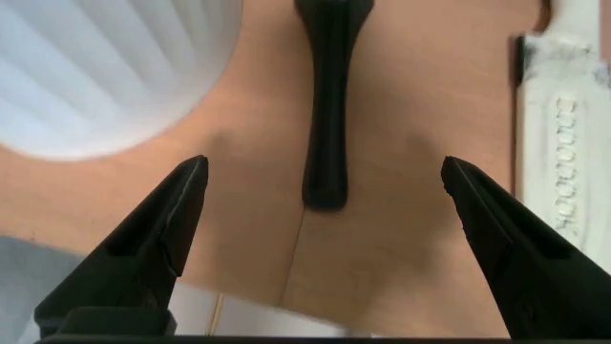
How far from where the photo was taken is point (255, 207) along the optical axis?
0.568 ft

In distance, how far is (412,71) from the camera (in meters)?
0.21

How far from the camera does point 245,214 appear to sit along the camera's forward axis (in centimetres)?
17.2

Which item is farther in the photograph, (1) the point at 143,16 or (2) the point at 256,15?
(2) the point at 256,15

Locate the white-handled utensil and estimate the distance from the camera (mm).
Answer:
(558, 143), 179 mm

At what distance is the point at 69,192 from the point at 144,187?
42 millimetres

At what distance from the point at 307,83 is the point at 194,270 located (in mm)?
129

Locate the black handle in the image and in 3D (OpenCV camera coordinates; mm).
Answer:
(325, 115), at (12, -31, 176)

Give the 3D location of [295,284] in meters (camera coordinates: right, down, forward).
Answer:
(-0.004, 0.061, 0.165)

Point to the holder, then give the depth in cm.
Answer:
(115, 67), 12.0 cm

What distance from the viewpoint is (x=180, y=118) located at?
169 millimetres

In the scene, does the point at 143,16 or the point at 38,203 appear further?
the point at 38,203

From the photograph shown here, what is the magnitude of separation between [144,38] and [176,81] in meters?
0.03

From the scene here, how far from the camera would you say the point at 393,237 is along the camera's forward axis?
171 mm

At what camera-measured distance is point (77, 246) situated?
16.6cm

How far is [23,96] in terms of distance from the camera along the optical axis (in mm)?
119

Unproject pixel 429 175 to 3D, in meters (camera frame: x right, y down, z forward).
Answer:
(0.074, 0.003, 0.183)

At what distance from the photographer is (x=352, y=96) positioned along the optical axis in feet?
0.65

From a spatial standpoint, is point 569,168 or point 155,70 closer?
point 155,70

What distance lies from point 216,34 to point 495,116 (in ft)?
0.57
